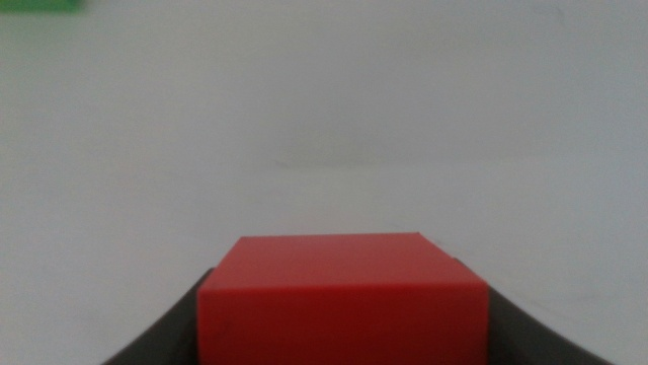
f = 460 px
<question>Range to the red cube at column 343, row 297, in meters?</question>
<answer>0.090 m</answer>
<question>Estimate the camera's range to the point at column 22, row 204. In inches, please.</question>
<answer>7.8 in</answer>
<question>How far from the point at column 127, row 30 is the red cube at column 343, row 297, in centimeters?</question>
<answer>17.0 cm</answer>
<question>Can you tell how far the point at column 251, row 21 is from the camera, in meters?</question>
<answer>0.205 m</answer>
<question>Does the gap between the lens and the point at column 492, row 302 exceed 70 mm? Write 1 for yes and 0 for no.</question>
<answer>1</answer>
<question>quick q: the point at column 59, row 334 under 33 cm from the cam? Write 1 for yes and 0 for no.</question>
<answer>1</answer>
